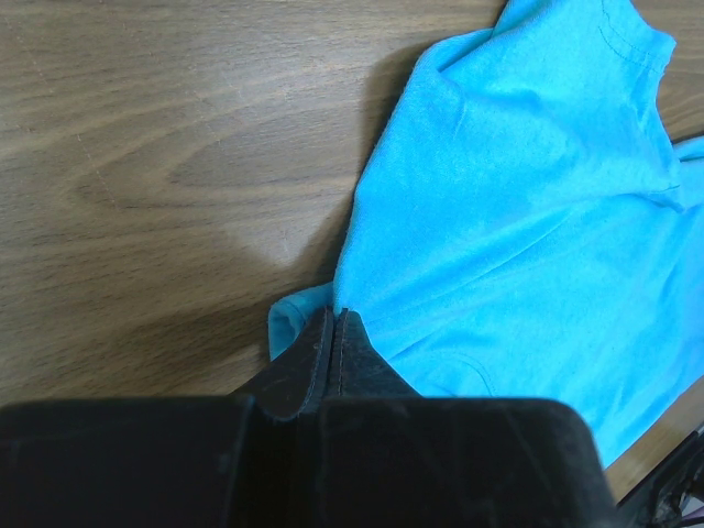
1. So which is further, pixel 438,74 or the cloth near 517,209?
The cloth near 517,209.
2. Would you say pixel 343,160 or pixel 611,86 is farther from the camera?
Pixel 611,86.
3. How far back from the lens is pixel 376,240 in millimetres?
~159 mm.
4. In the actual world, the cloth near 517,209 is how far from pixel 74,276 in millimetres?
~167 mm.
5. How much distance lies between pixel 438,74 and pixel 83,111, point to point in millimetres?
~110 mm.
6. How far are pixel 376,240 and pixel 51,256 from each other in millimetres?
~100 mm.
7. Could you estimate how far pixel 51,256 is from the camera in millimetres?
~111 mm.
